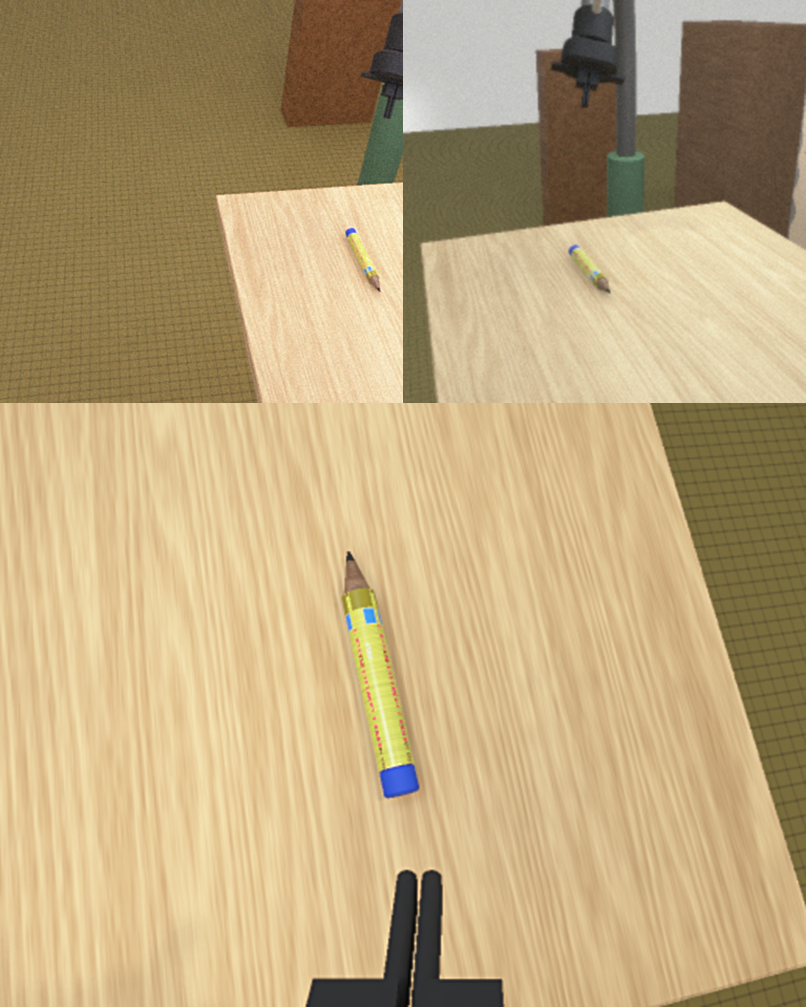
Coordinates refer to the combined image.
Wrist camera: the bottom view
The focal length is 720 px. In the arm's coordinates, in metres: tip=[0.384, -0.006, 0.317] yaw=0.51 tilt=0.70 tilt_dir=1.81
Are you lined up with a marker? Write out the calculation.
Marker: at (378, 684)
Going straight down, the gripper lands at: (350, 885)
Offset right in the picture ≈ 0.009 m
Offset up in the picture ≈ 0.100 m
Picture right, in the arm's axes = (cos(yaw), sin(yaw)) = (cos(0.51), sin(0.51)) = (0.873, 0.488)
Picture up, in the arm's axes = (-sin(yaw), cos(yaw)) = (-0.488, 0.873)
Move = offset right × picture right + offset up × picture up = 0.009 × (0.873, 0.488) + 0.100 × (-0.488, 0.873) = (-0.041, 0.092) m
Goal = tip + move = (0.384, -0.006) + (-0.041, 0.092) = (0.343, 0.086) m
Length of the move = √((-0.041)² + 0.092²) = 0.101 m
Lined up (within 0.02 m)? 0.101 ≥ 0.02, so no
